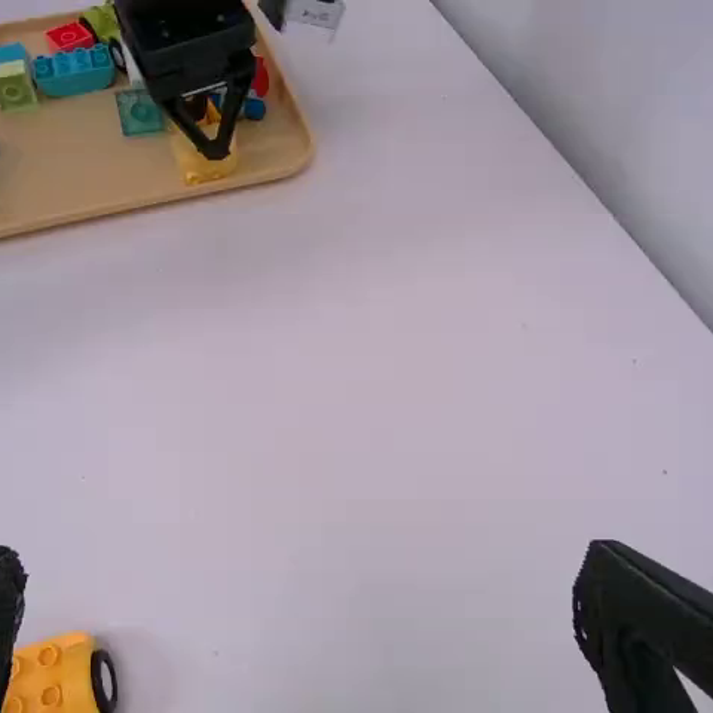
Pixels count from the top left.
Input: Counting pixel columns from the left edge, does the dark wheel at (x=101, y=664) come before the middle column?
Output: Yes.
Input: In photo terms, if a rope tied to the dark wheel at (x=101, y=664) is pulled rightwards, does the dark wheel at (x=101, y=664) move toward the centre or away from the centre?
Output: Toward the centre.
